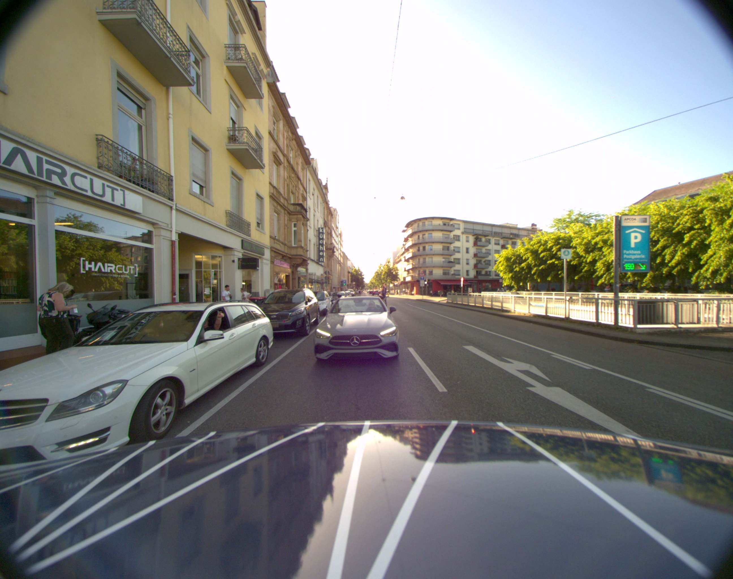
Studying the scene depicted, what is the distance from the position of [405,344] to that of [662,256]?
70.1ft

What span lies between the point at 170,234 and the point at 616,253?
15.5 meters

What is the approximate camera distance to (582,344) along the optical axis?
7.85 metres

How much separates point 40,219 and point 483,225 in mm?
72058

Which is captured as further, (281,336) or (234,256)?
(234,256)

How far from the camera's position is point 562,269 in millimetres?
26004

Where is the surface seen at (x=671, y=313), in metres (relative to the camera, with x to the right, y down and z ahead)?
(9.86, 0.68, 8.36)

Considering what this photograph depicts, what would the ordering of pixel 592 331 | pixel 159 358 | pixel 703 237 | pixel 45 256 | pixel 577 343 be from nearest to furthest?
pixel 159 358 → pixel 45 256 → pixel 577 343 → pixel 592 331 → pixel 703 237

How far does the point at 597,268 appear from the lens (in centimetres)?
2068

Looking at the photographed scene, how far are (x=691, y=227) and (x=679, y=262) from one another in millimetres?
2320

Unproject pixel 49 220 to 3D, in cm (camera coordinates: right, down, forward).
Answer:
(-679, -153, 548)

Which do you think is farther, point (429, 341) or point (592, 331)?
point (592, 331)

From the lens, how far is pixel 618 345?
7.83 metres

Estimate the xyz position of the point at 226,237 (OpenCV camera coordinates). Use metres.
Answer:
(-6.81, -2.63, 12.45)

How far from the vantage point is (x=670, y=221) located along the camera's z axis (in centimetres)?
1694

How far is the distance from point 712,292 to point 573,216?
109ft

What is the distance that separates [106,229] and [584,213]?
54.1m

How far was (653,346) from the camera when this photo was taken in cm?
718

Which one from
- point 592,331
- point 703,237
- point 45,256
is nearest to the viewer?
point 45,256

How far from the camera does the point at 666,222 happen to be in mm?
17444

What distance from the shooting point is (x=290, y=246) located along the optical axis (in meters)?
22.6

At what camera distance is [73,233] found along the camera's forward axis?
6148 mm
